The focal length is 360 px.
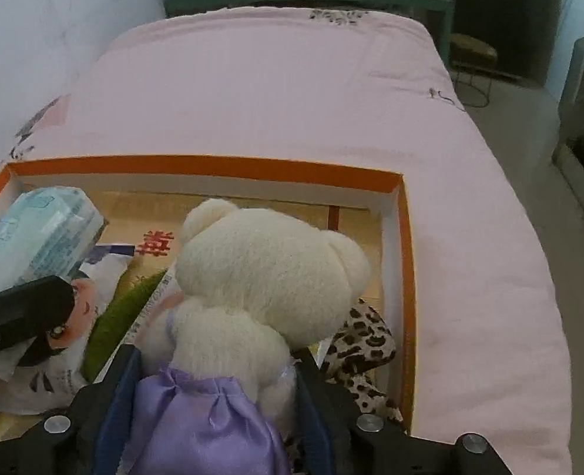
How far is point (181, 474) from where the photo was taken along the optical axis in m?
0.07

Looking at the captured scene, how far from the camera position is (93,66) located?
0.46 metres

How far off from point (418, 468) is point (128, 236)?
203 millimetres

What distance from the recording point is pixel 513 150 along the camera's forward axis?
1257 mm

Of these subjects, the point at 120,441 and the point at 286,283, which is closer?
the point at 120,441

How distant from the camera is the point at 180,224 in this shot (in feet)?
0.71

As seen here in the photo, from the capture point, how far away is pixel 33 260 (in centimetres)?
10.2

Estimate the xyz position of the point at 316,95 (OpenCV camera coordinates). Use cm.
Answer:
(2.8, -13.8, 33.6)

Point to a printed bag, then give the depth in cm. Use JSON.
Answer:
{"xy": [81, 322], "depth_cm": 14.2}

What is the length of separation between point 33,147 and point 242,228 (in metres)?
0.33

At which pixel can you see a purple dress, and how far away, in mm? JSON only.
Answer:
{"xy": [207, 445], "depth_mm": 76}

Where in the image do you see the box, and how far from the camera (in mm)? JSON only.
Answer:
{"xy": [198, 166], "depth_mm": 213}

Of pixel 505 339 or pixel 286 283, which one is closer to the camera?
pixel 286 283

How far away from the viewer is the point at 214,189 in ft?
0.73

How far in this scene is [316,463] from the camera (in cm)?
7.6

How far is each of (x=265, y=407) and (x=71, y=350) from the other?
0.319ft

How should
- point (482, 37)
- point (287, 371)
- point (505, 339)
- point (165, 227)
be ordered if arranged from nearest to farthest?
point (287, 371) → point (505, 339) → point (165, 227) → point (482, 37)

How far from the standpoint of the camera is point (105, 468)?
6.3 cm

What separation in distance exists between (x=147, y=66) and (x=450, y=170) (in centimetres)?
38.8

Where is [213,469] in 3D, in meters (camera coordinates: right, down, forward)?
(-0.017, 0.056, 0.074)
